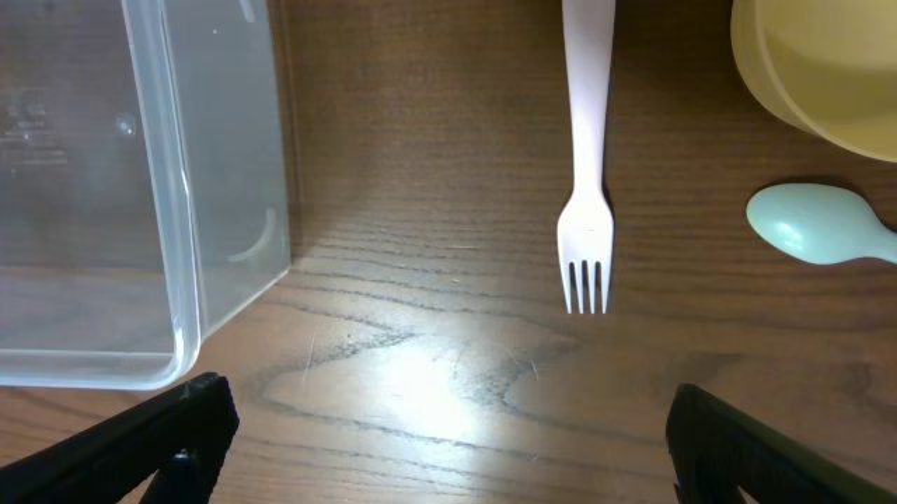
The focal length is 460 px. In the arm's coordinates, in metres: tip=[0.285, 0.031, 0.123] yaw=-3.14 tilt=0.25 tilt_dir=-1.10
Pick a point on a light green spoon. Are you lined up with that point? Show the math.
Light green spoon: at (815, 219)
Going straight down, the gripper lands at: (477, 265)
Error right in the picture ≈ 0.146 m
Error up in the picture ≈ 0.028 m
Picture right, in the arm's axes = (cos(yaw), sin(yaw)) = (cos(-3.14), sin(-3.14)) = (-1.000, -0.002)
Picture up, in the arm's axes = (-sin(yaw), cos(yaw)) = (0.002, -1.000)
Move = error right * picture right + error up * picture up = 0.146 * (-1.000, -0.002) + 0.028 * (0.002, -1.000) = (-0.146, -0.028) m
Target = tip + move = (0.285, 0.031) + (-0.146, -0.028) = (0.139, 0.003) m
Length of the move = sqrt((-0.146)^2 + (-0.028)^2) = 0.149 m
Lined up (within 0.02 m)? 0.149 >= 0.02, so no
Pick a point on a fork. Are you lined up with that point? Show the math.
Fork: at (586, 217)
Going straight down, the gripper lands at: (477, 265)
Error right in the picture ≈ 0.051 m
Error up in the picture ≈ 0.026 m
Picture right, in the arm's axes = (cos(yaw), sin(yaw)) = (cos(-3.14), sin(-3.14)) = (-1.000, -0.002)
Picture up, in the arm's axes = (-sin(yaw), cos(yaw)) = (0.002, -1.000)
Move = error right * picture right + error up * picture up = 0.051 * (-1.000, -0.002) + 0.026 * (0.002, -1.000) = (-0.051, -0.026) m
Target = tip + move = (0.285, 0.031) + (-0.051, -0.026) = (0.234, 0.005) m
Length of the move = sqrt((-0.051)^2 + (-0.026)^2) = 0.057 m
Lined up (within 0.02 m)? 0.057 >= 0.02, so no
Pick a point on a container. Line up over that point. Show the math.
Container: at (145, 240)
Going straight down, the gripper lands at: (477, 265)
Error right in the picture ≈ -0.184 m
Error up in the picture ≈ 0.007 m
Picture right, in the arm's axes = (cos(yaw), sin(yaw)) = (cos(-3.14), sin(-3.14)) = (-1.000, -0.002)
Picture up, in the arm's axes = (-sin(yaw), cos(yaw)) = (0.002, -1.000)
Move = error right * picture right + error up * picture up = -0.184 * (-1.000, -0.002) + 0.007 * (0.002, -1.000) = (0.184, -0.007) m
Target = tip + move = (0.285, 0.031) + (0.184, -0.007) = (0.469, 0.024) m
Length of the move = sqrt(0.184^2 + (-0.007)^2) = 0.184 m
Lined up before the move (within 0.02 m)? 0.184 >= 0.02, so no
